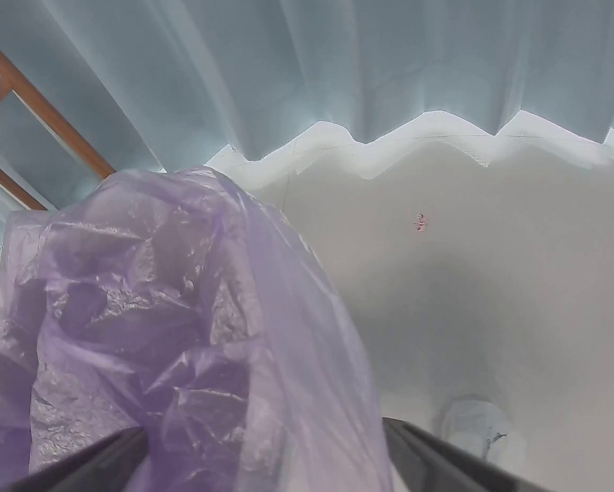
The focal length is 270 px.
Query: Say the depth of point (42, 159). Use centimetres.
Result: 50.8 cm
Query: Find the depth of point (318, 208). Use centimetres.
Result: 48.4 cm
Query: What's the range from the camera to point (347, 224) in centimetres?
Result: 44.3 cm
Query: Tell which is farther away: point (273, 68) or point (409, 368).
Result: point (273, 68)
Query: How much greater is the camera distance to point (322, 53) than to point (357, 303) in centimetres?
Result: 7.0 cm
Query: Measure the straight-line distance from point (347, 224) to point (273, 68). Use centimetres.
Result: 30.3 cm
